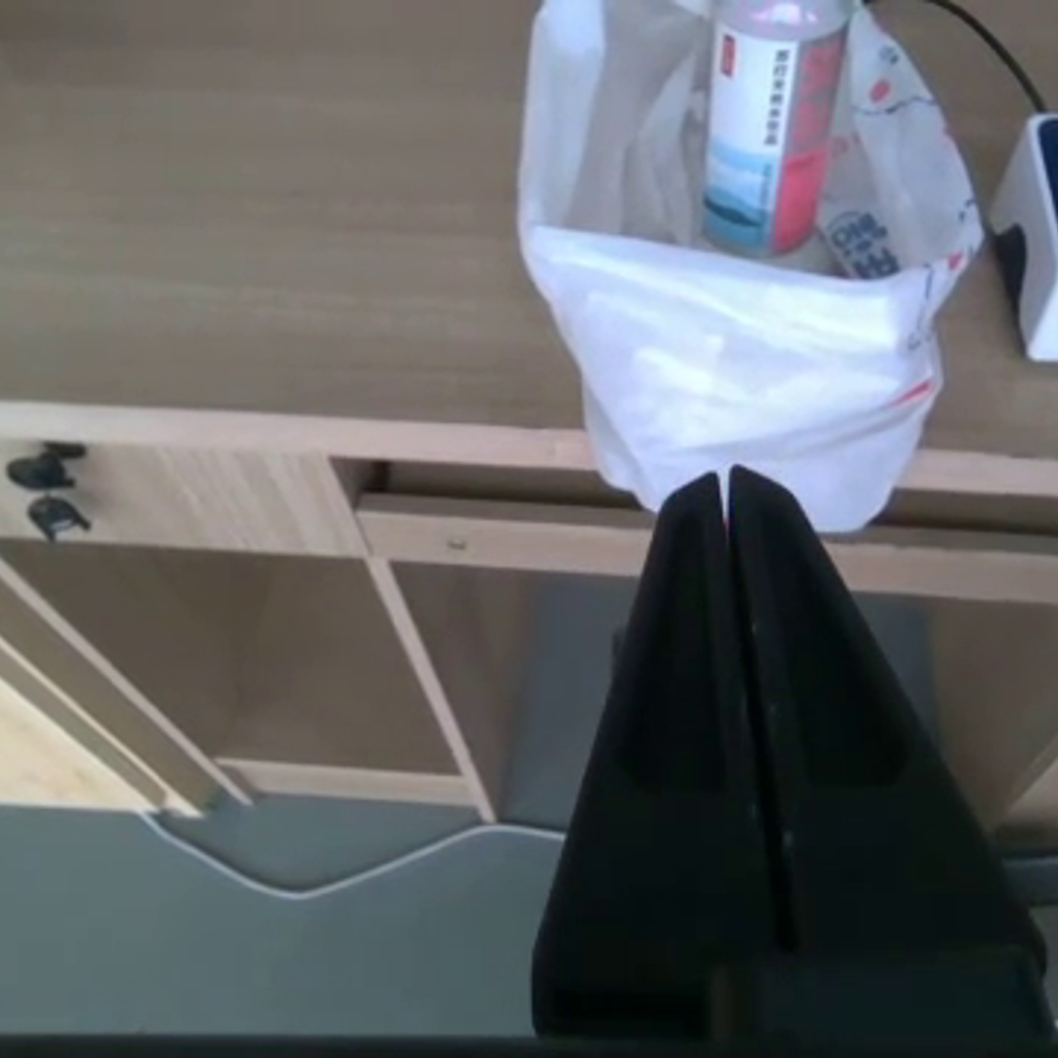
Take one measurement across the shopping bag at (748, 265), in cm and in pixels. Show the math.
Physical size ≈ 17.2 cm
Opposite edges: (524, 251), (955, 278)
Apparent size = sqrt((955 - 524)^2 + (278 - 251)^2) = 432 px
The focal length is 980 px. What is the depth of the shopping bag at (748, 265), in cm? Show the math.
Depth = focal length * physical size / apparent size = 980 * 17.2 / 432 = 39.0 cm
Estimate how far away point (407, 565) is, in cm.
66.1
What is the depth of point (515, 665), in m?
1.08
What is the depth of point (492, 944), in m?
1.01
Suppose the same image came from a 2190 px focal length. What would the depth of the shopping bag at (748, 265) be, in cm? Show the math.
Depth = focal length * physical size / apparent size = 2190 * 17.2 / 432 = 87.2 cm
